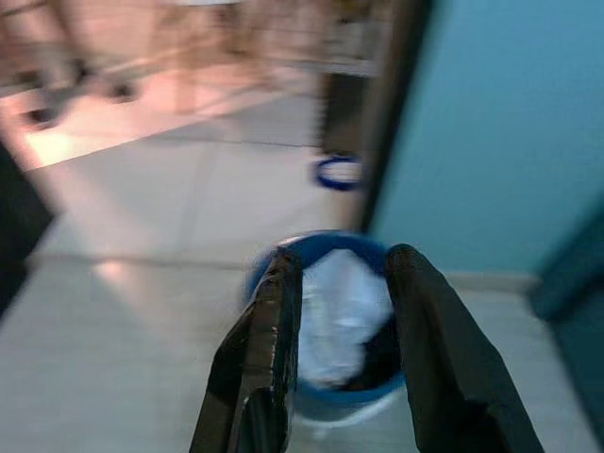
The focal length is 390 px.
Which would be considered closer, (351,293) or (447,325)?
(447,325)

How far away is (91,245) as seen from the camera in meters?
1.016

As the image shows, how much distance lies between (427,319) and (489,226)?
2.655 ft

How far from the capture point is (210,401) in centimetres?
6.6

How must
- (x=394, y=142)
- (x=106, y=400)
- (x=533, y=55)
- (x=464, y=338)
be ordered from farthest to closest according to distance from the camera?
(x=106, y=400) > (x=394, y=142) > (x=533, y=55) > (x=464, y=338)

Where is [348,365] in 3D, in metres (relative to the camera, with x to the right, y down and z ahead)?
(0.077, 0.237, 0.686)

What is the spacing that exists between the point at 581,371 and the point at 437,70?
2.405 ft

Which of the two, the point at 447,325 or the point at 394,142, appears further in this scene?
the point at 394,142

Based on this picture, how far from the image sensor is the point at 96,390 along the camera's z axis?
809mm

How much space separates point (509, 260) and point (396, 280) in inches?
35.48

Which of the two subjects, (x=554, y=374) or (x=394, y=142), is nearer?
(x=394, y=142)

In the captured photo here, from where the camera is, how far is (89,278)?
953 mm

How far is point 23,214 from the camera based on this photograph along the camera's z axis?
3.003 ft

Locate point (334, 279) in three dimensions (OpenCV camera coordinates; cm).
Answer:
(5.4, 8.9, 70.3)

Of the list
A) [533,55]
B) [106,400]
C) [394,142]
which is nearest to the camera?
[533,55]

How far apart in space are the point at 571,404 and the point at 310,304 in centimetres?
61.1

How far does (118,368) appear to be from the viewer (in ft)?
2.729

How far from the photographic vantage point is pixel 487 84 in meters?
0.561

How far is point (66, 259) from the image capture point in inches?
38.82

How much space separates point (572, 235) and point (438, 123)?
1.437 feet

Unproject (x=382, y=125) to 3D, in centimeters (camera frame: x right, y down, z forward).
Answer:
(13.9, -18.5, 69.7)

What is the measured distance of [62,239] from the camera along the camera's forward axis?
1.023 metres

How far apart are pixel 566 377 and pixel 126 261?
3.477 ft
